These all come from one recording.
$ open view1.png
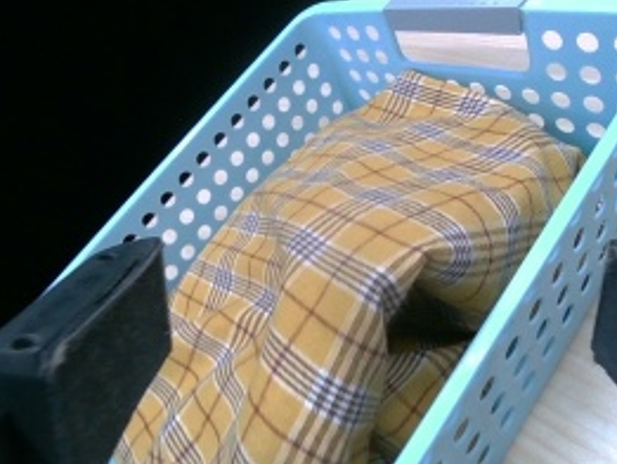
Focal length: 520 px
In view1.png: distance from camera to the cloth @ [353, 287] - 139 mm.
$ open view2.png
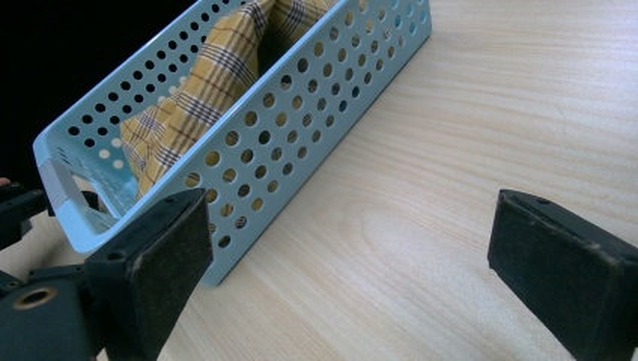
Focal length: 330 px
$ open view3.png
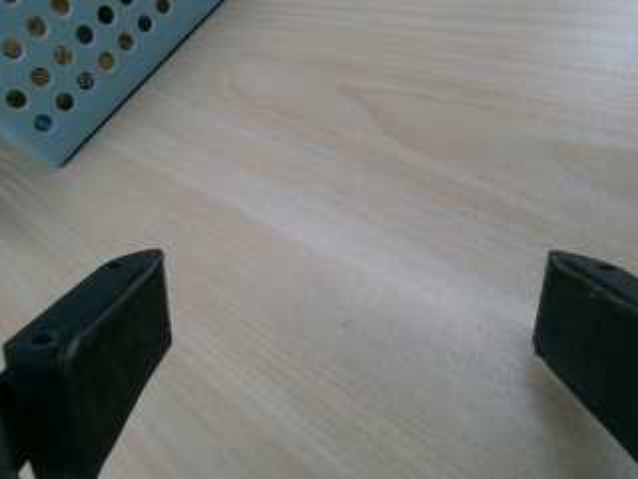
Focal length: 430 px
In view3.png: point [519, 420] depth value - 107 mm.
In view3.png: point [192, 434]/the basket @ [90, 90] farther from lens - The basket @ [90, 90].
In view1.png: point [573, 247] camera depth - 168 mm.
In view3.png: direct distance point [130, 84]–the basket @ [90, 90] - 23 mm.
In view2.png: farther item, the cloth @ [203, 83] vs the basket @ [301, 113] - The basket.
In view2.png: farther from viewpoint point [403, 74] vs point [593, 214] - Point [403, 74].
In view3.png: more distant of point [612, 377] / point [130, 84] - Point [130, 84].
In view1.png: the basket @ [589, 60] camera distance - 204 mm.
